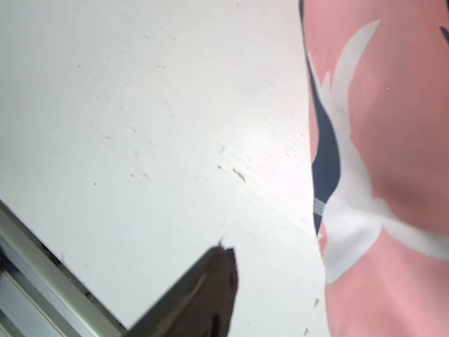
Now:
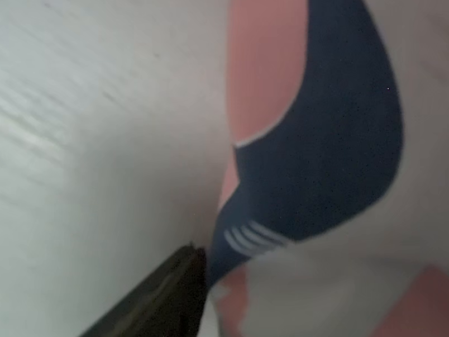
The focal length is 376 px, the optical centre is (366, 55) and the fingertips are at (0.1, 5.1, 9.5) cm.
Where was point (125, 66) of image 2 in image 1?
[291, 141]
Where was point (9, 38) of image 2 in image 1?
[255, 134]
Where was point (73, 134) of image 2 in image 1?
[276, 170]
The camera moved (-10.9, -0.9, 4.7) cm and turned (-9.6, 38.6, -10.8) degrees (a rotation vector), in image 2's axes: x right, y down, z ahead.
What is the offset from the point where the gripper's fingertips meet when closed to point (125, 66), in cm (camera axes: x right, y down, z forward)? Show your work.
Same point in image 1: (291, 141)
Lens distortion: small
Corrected for the turn = (291, 141) rotated by (9.6, -38.6, 10.8) degrees = (-90, 46)
Disparity in x = -90 - 125 = -215 px
Pixels from centre = -90 - 366 = -456 px
Depth = (focal length * move right - pixels from centre * move ahead) / disparity = (376 * (-10.9) - (-456) * 4.7) / (-215) = (-4098.4 - (-2143.2)) / (-215) = -1955.2 / (-215) = 9.1 cm
Right of the camera = (x - centre x) * depth / focal length = (125 - 366) * 9.1 / 376 = -5.8 cm
Down from the camera = (y - centre y) * depth / focal length = (66 - 55) * 9.1 / 376 = 0.3 cm
Offset = (right, down, depth) - fingertips = (-5.8, 0.3, 9.1) - (0.1, 5.1, 9.5) = (-5.9, -4.8, -0.4) cm
Between the fingers? no
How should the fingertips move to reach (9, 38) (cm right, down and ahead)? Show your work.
Same point in image 1: (255, 134)
Lens distortion: small
Corrected for the turn = (255, 134) rotated by (9.6, -38.6, 10.8) degrees = (-181, 27)
Disparity in x = -181 - 9 = -190 px
Pixels from centre = -181 - 366 = -547 px
Depth = (focal length * move right - pixels from centre * move ahead) / disparity = (376 * (-10.9) - (-547) * 4.7) / (-190) = (-4098.4 - (-2570.9)) / (-190) = -1527.5 / (-190) = 8.0 cm
Right of the camera = (x - centre x) * depth / focal length = (9 - 366) * 8.0 / 376 = -7.6 cm
Down from the camera = (y - centre y) * depth / focal length = (38 - 55) * 8.0 / 376 = -0.4 cm
Offset = (right, down, depth) - fingertips = (-7.6, -0.4, 8.0) - (0.1, 5.1, 9.5) = (-7.7, -5.5, -1.5) cm
Between the fingers? no
